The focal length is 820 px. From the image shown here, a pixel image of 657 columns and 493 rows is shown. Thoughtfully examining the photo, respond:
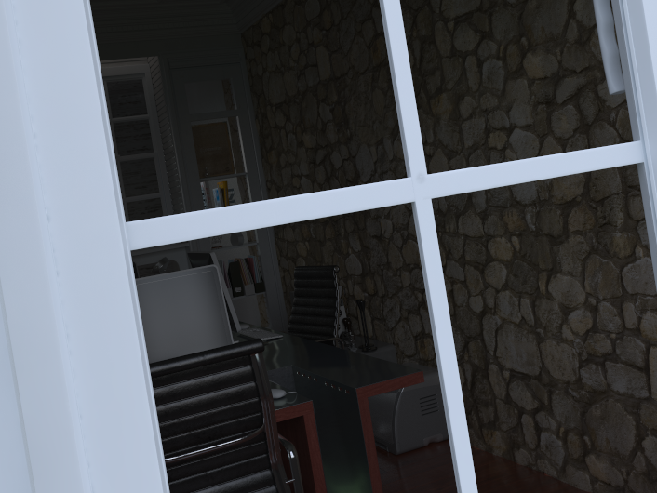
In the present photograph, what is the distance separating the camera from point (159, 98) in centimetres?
645

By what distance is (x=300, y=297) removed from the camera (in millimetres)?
4734

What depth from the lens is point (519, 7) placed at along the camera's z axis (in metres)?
3.36

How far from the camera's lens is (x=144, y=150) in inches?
258

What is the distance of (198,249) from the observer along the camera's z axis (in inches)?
250

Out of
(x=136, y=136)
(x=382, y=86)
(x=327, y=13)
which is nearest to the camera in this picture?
(x=382, y=86)

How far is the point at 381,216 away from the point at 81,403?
13.9ft

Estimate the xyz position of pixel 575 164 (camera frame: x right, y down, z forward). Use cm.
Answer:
(25, -8, 82)

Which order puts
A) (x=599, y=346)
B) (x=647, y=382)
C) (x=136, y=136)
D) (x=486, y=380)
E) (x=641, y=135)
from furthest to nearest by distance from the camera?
(x=136, y=136) > (x=486, y=380) > (x=599, y=346) > (x=647, y=382) > (x=641, y=135)

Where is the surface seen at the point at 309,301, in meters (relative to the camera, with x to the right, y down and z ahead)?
(-0.11, 0.31, 4.63)

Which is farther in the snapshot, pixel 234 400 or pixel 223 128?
pixel 223 128

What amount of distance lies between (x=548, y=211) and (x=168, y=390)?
1827 millimetres

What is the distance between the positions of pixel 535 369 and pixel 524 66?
135 cm

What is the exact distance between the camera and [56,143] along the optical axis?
0.60 m

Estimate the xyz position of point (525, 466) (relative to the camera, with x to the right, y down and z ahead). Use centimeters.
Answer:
(92, 103, 393)

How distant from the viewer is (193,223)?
67 cm

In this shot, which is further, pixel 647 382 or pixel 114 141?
pixel 114 141

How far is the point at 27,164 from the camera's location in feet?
1.91

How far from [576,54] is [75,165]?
9.24ft

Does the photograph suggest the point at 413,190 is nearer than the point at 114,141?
Yes

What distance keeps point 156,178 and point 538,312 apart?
3.86m

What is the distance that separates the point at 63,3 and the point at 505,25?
3.10 meters

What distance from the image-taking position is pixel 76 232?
0.61 m
